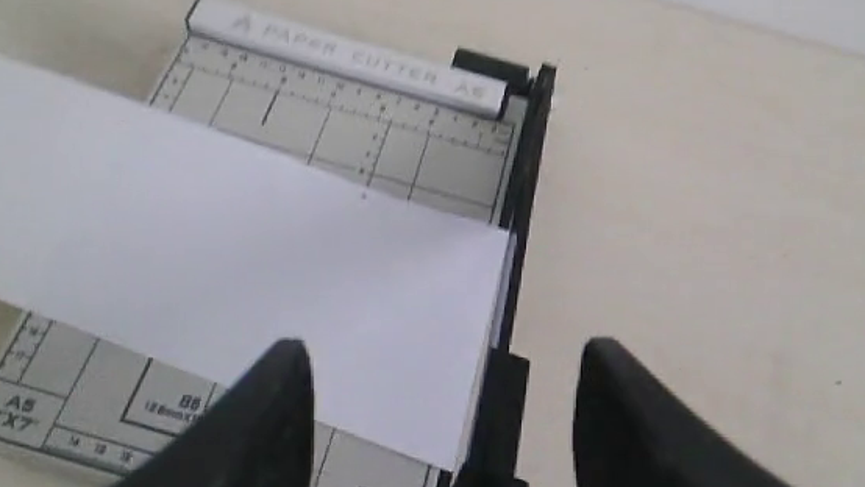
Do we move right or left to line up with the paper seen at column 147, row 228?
left
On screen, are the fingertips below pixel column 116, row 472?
no
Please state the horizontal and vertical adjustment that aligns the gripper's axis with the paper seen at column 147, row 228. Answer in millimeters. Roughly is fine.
left: 131 mm, then down: 64 mm
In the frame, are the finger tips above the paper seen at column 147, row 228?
no
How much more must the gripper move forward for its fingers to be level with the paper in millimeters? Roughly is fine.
approx. 212 mm
